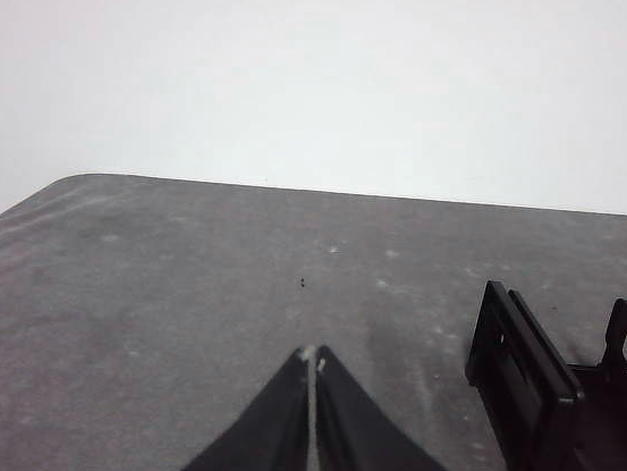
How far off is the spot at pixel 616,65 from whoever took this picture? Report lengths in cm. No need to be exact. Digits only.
66
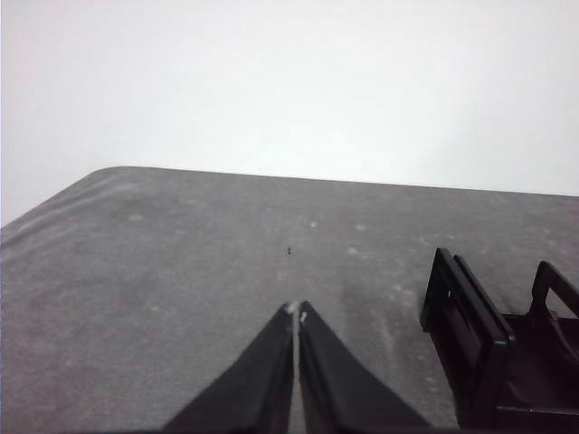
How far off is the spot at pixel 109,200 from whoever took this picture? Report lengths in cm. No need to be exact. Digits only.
61
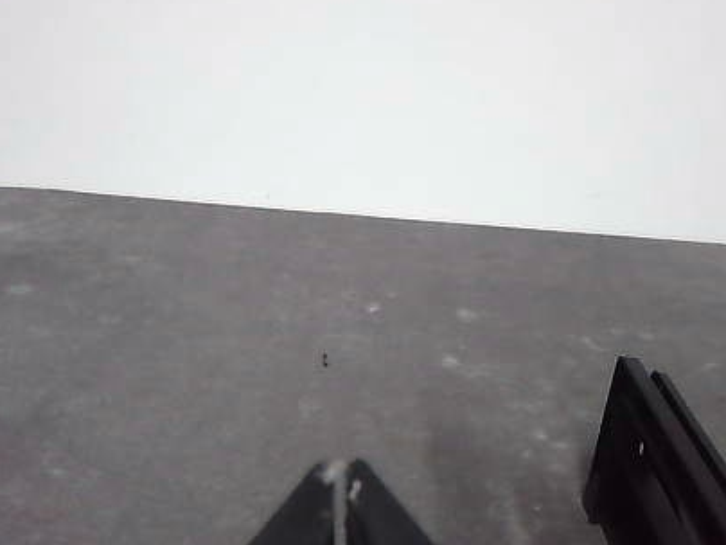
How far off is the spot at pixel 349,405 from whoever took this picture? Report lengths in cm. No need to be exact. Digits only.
44
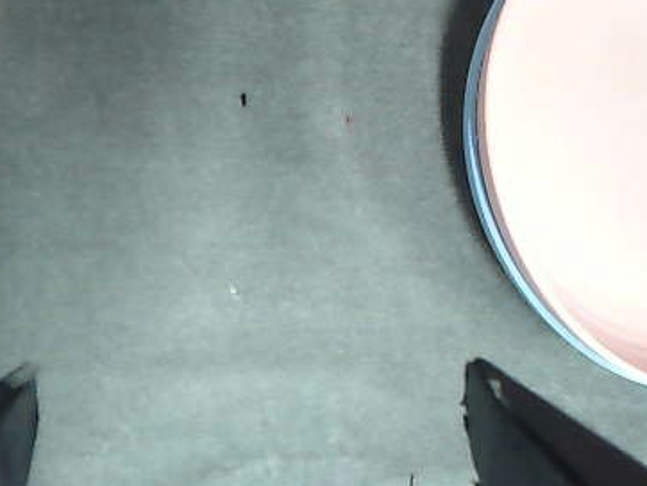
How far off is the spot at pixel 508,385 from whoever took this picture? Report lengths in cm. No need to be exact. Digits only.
11
